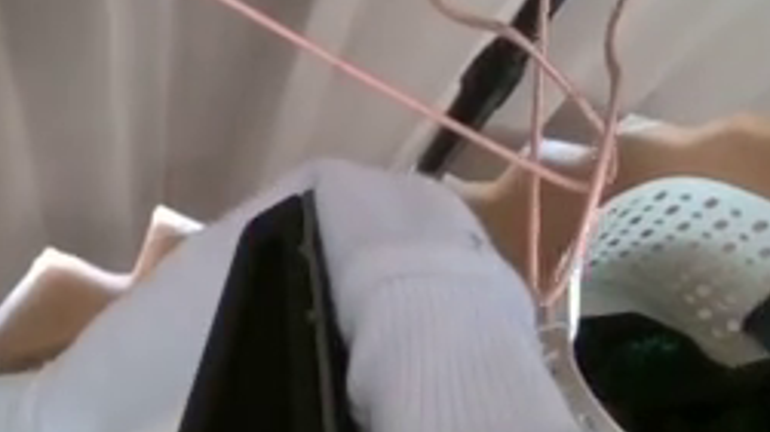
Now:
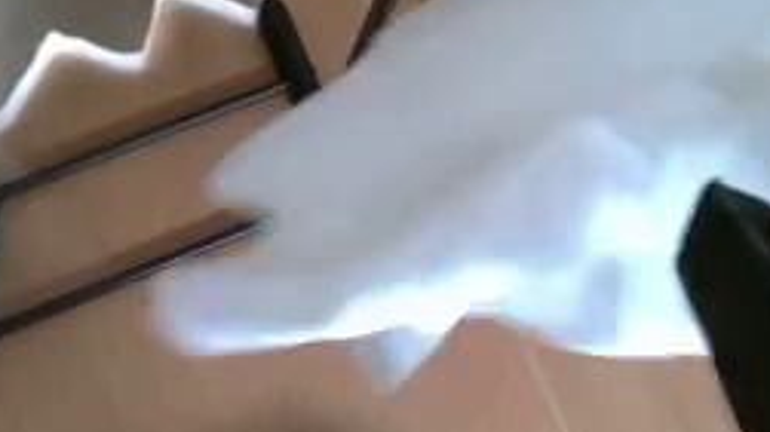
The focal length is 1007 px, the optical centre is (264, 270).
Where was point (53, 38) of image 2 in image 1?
[49, 253]
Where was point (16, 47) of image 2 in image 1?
[14, 257]
